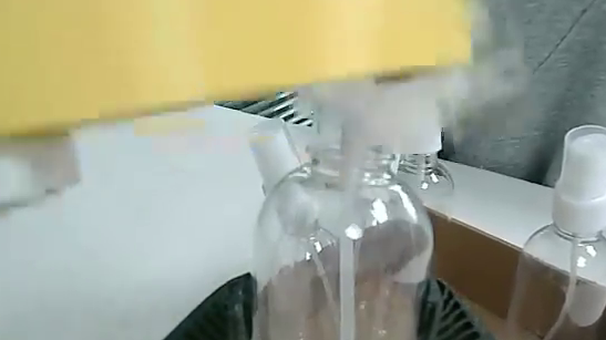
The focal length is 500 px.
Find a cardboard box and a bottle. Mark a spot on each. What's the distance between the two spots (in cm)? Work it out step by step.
Cardboard box: at (473, 260), depth ≈ 32.6 cm
Bottle: at (342, 255), depth ≈ 11.6 cm
Offset in the image plane ≈ 8.9 cm
Depth offset = 32.6 - 11.6 = 21.0 cm
Total distance = √(offset in the image plane² + depth offset²) = √(8.9² + 21.0²) = 22.8 cm
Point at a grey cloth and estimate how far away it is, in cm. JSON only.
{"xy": [601, 28], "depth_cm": 38.7}
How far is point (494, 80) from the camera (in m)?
0.452
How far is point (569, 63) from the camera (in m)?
0.409
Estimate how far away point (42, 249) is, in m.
0.393
